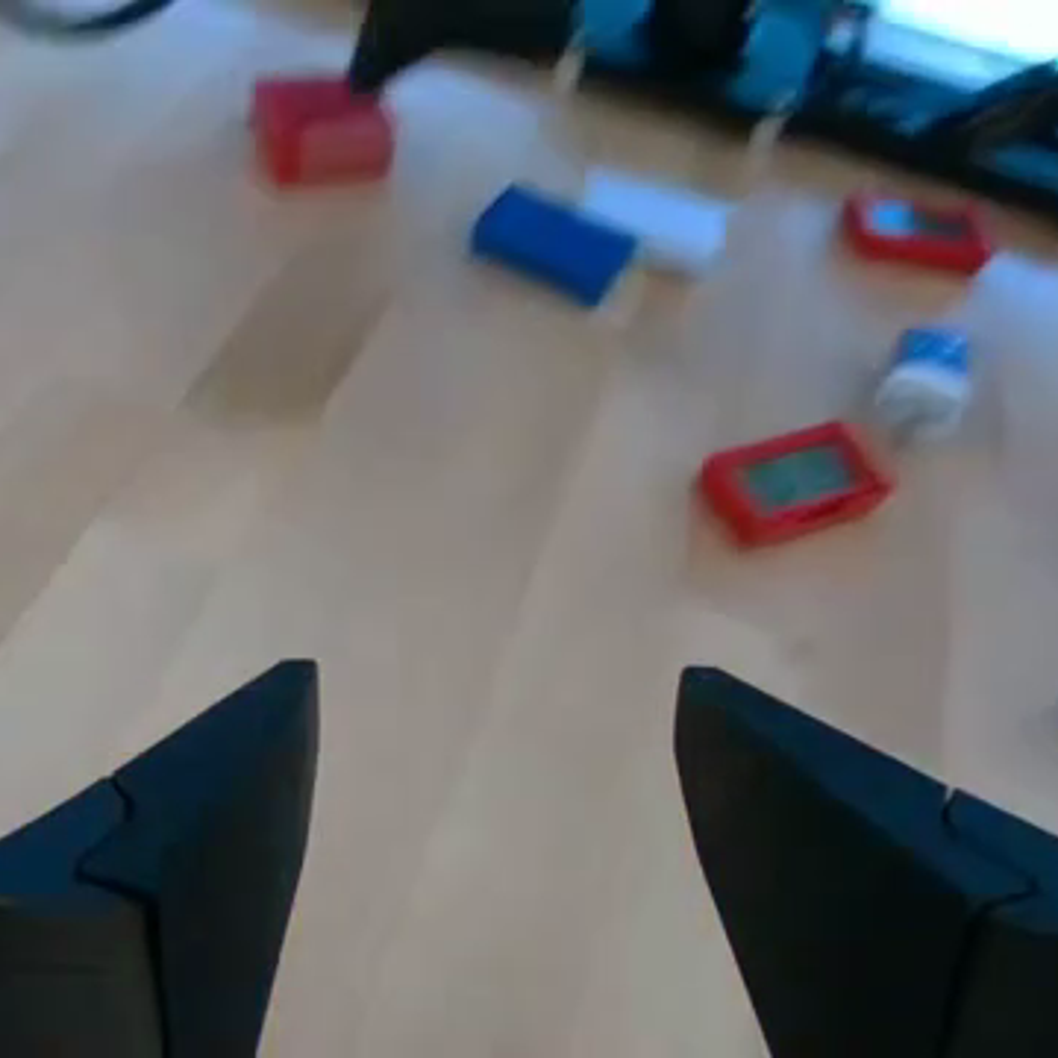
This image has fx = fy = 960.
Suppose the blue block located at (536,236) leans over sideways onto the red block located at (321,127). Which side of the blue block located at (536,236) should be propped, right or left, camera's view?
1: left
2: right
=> 1
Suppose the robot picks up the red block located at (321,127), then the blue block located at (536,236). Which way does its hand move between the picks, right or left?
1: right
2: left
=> 1
